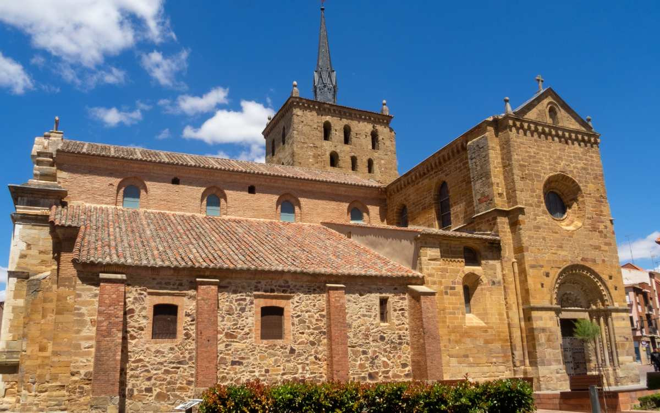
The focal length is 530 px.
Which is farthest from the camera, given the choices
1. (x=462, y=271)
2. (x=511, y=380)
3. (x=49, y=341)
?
(x=462, y=271)

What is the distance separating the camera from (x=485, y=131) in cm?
2223

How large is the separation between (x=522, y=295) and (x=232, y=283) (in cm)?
1138

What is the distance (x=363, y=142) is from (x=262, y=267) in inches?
870

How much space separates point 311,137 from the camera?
36.1 meters

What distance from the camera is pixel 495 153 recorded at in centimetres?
2206

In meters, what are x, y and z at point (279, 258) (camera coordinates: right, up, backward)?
(-1.78, -1.82, -18.42)

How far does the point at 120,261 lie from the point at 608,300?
19091 millimetres

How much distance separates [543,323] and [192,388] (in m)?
13.1

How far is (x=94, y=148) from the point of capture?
23250 millimetres

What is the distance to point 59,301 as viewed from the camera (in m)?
15.1

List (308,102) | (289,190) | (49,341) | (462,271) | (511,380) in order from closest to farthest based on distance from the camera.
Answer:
(511,380) → (49,341) → (462,271) → (289,190) → (308,102)

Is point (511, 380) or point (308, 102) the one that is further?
point (308, 102)

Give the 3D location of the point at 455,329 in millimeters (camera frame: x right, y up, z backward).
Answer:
(4695, -4612, -19719)

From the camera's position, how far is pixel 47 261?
18.0 meters

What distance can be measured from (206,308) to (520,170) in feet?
45.2

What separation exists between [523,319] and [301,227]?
987cm

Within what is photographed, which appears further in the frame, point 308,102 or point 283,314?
point 308,102

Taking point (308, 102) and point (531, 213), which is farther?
point (308, 102)

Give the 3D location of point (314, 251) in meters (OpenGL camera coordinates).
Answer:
(-0.58, -1.71, -20.02)

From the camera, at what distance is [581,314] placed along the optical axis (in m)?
21.7

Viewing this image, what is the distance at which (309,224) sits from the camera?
2411 centimetres

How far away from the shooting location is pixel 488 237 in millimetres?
21031
